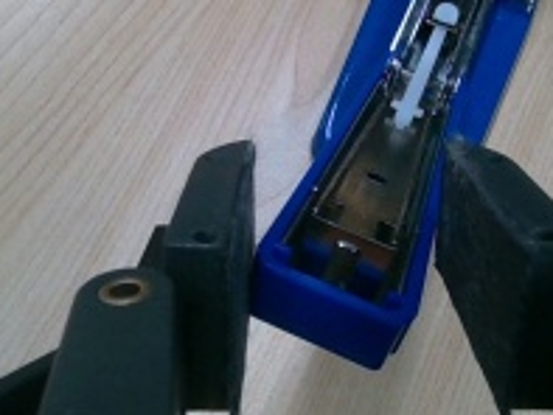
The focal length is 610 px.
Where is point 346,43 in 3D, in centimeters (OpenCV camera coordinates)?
(2.5, -6.0, 21.5)

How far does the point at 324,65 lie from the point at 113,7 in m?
0.081

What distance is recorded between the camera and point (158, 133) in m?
0.196

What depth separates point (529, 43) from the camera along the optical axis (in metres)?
0.219

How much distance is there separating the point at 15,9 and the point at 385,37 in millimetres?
134

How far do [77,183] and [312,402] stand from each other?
95mm

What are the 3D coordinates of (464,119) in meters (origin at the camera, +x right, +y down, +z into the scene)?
(0.060, -0.028, 0.191)

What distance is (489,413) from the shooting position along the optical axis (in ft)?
0.538

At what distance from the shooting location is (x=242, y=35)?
0.706 ft

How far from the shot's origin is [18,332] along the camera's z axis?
0.550 feet

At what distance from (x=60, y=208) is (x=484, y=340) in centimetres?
13.7

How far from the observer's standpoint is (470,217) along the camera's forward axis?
0.087 meters

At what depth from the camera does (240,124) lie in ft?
0.651

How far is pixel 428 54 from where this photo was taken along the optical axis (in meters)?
0.176

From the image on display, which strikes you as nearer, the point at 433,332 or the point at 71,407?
the point at 71,407

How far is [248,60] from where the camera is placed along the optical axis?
210 millimetres

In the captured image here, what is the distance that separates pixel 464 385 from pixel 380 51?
106mm

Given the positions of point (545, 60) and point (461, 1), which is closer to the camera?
point (461, 1)

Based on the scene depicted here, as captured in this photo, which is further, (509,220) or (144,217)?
(144,217)

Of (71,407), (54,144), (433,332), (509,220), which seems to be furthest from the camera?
(54,144)

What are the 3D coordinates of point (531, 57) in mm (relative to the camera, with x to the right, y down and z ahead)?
(93, -55, 216)

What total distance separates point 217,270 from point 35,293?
11.6cm

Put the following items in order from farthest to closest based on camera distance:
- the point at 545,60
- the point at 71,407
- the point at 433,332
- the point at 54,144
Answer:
the point at 545,60 → the point at 54,144 → the point at 433,332 → the point at 71,407
